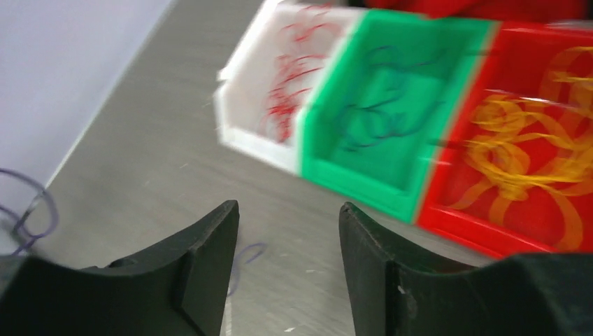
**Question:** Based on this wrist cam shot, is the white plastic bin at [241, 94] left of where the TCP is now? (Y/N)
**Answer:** Y

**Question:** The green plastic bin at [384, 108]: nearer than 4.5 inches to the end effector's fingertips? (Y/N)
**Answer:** N

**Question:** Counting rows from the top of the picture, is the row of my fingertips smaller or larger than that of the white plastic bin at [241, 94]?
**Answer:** larger

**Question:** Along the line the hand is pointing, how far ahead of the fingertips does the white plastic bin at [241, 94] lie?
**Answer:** 8.8 inches

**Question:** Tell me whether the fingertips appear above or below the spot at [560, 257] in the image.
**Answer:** above

